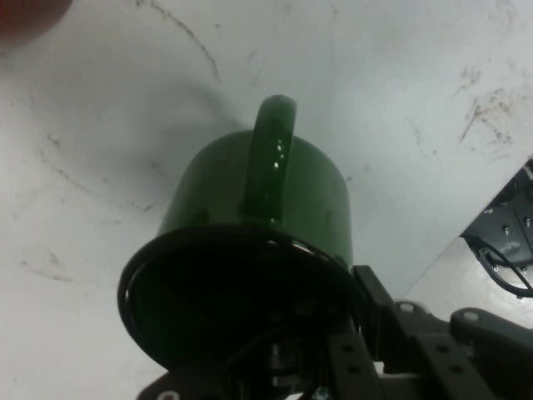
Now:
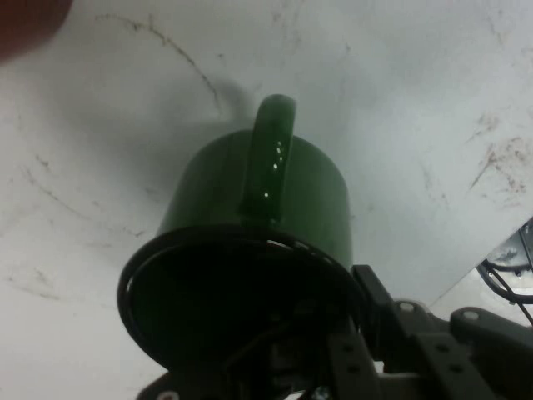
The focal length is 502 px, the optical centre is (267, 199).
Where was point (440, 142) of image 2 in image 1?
[428, 99]
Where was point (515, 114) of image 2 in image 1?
[496, 66]
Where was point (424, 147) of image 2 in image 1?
[413, 105]
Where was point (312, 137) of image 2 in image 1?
[307, 100]
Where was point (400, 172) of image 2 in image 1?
[392, 131]
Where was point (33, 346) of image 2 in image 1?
[47, 332]
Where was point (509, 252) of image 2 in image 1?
[512, 247]
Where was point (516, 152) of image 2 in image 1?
[500, 103]
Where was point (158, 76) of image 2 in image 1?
[160, 49]
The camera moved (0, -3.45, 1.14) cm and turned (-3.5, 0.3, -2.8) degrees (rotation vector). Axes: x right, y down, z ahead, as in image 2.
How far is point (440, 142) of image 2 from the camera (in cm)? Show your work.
Same point in image 1: (428, 99)
Lens distortion: small
With the camera's turn undone = (428, 99) rotated by (3.5, -0.3, 2.8) degrees = (433, 75)
Shift in y = 75 - 142 = -67 px
Pixels from centre = 75 - 199 = -124 px
Depth = (focal length * move down - pixels from centre * move ahead) / shift = (502 * (-3.45) - (-124) * 1.14) / (-67) = (-1731.9 - (-141.36)) / (-67) = -1590.54 / (-67) = 23.7 cm
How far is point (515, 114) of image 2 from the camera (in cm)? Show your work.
Same point in image 1: (496, 66)
Lens distortion: small
With the camera's turn undone = (496, 66) rotated by (3.5, -0.3, 2.8) degrees = (504, 45)
Shift in y = 45 - 114 = -69 px
Pixels from centre = 45 - 199 = -154 px
Depth = (focal length * move down - pixels from centre * move ahead) / shift = (502 * (-3.45) - (-154) * 1.14) / (-69) = (-1731.9 - (-175.56)) / (-69) = -1556.34 / (-69) = 22.6 cm
